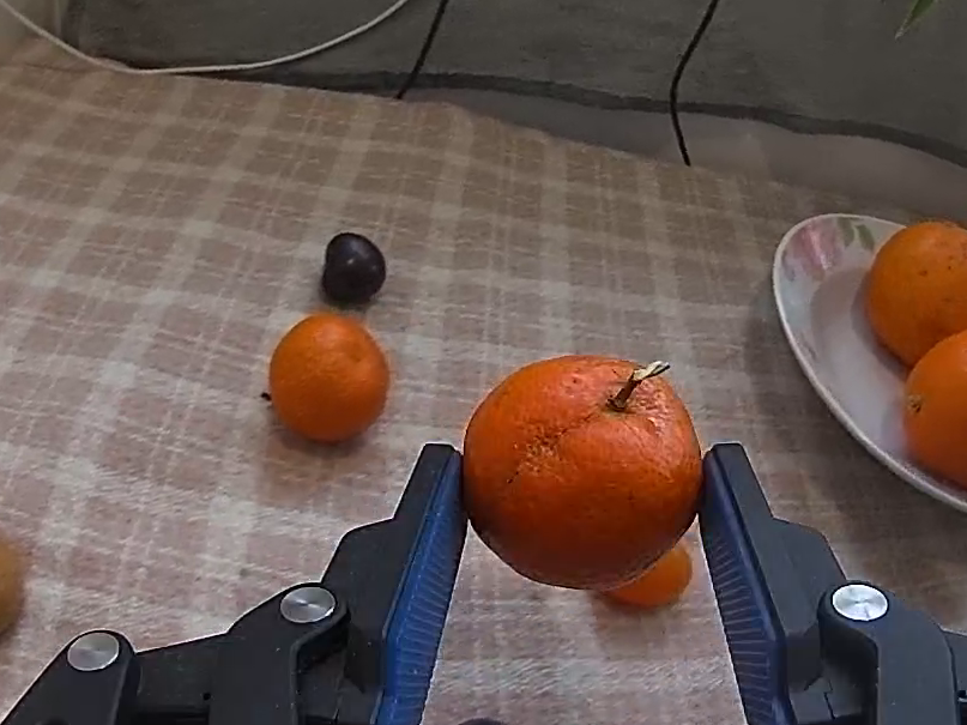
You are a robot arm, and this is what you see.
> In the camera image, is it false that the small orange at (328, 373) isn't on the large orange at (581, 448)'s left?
Yes.
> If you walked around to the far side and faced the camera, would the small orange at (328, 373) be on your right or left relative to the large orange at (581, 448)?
Right.
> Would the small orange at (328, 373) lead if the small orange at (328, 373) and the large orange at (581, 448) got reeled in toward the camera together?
No.
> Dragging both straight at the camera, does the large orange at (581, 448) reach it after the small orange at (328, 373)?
No.
